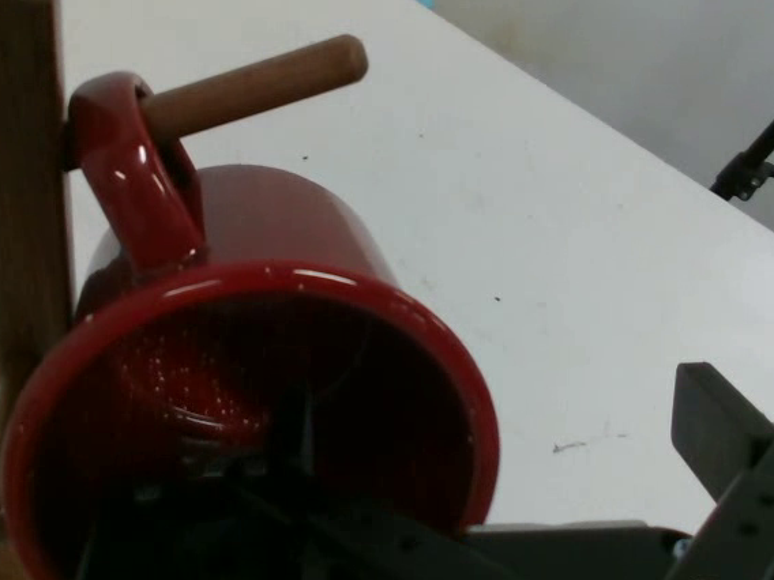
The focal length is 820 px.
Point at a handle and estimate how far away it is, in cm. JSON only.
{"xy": [132, 165], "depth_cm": 15.6}
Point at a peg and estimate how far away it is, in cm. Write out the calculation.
Pixel: (255, 87)
Opposite edges: (146, 122), (365, 54)
Size in the image = √((365 − 146)² + (122 − 54)²) = 229 px
Physical size ≈ 4.5 cm
Distance = focal length × physical size / size in the image = 820 × 4.5 / 229 = 16.1 cm
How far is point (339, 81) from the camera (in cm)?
15.5
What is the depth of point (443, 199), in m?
0.551
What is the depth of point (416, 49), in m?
0.625
